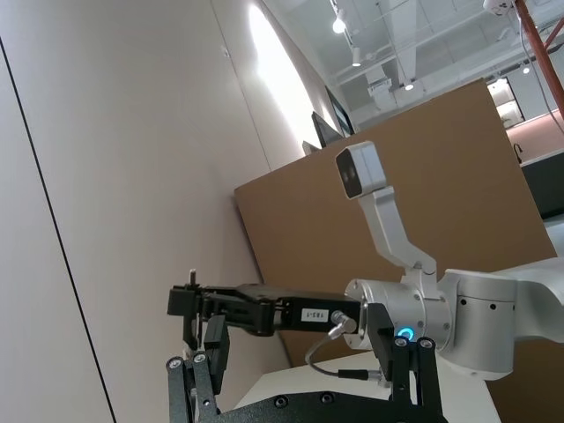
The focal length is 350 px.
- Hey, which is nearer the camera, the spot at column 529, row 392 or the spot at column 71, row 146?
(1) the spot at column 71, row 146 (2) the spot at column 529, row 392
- (1) the spot at column 71, row 146
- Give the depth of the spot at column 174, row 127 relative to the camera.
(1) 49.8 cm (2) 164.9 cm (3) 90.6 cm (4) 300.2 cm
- (3) 90.6 cm
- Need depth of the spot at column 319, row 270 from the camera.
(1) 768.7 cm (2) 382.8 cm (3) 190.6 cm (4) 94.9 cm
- (4) 94.9 cm
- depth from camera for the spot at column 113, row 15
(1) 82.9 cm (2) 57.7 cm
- (1) 82.9 cm
